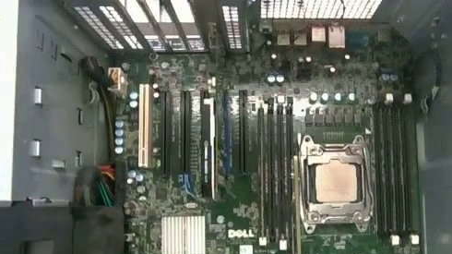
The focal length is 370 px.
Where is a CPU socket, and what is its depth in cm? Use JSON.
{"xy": [337, 193], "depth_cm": 38.3}
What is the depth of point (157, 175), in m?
0.383
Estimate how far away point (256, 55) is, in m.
0.399
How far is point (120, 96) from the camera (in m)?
0.385
